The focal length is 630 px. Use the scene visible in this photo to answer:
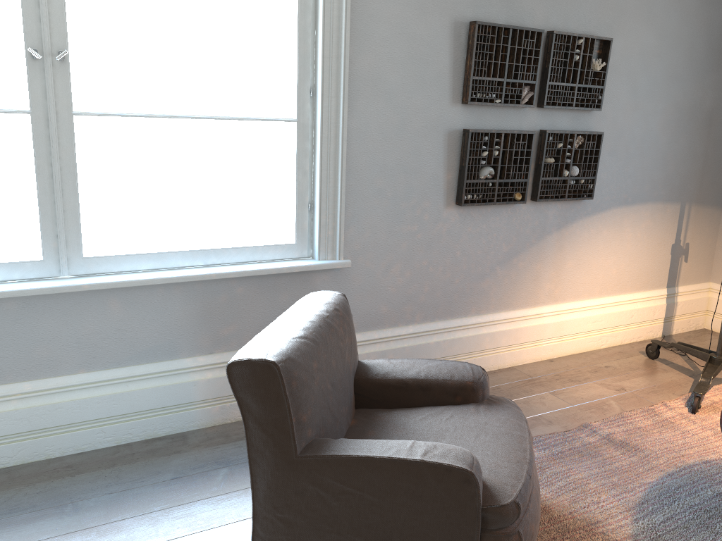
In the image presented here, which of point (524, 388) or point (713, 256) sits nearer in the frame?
point (524, 388)

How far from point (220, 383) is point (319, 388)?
3.77ft

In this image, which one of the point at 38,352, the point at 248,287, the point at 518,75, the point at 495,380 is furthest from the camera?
the point at 495,380

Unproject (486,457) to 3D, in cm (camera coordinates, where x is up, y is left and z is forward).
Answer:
(-61, -40, 198)

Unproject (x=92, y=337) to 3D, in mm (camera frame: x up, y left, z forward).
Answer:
(-307, 1168, 2715)

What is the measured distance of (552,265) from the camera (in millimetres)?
3937

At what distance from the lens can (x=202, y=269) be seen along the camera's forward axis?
288cm

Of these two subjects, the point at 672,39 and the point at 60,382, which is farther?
the point at 672,39

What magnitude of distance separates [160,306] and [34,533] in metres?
1.01

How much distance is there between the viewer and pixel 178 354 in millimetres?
2915

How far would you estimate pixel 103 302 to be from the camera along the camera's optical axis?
8.87 ft

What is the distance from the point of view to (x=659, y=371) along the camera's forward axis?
12.8ft

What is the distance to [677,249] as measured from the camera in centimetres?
450

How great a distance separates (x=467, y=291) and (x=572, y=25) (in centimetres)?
164

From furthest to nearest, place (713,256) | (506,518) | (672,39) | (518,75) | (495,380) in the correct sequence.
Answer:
(713,256)
(672,39)
(495,380)
(518,75)
(506,518)

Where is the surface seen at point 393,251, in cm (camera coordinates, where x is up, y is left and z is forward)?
(8, -17, 335)

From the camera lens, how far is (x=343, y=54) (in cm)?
293

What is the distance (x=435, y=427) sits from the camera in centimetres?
221

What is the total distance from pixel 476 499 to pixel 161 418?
1.70 m

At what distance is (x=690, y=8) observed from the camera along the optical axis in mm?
4014

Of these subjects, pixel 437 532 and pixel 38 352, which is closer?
pixel 437 532

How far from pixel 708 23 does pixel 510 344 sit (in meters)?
2.51

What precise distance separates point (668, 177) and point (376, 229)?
2300mm
